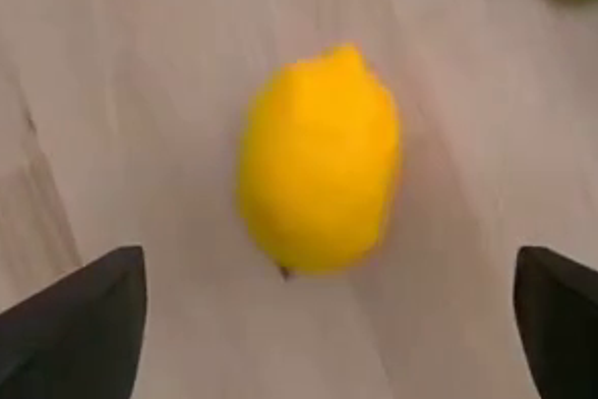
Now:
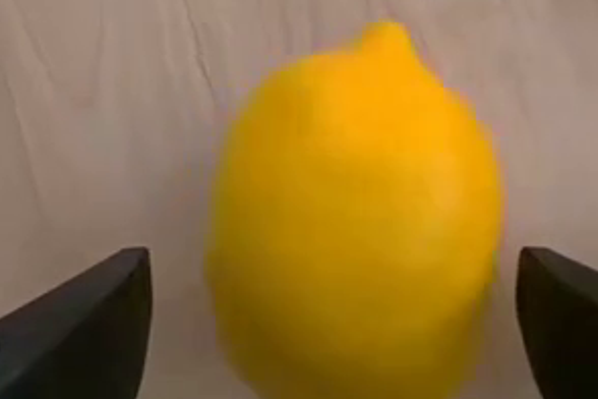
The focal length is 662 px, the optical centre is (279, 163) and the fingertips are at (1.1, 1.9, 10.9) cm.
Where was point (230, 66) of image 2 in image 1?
[280, 51]
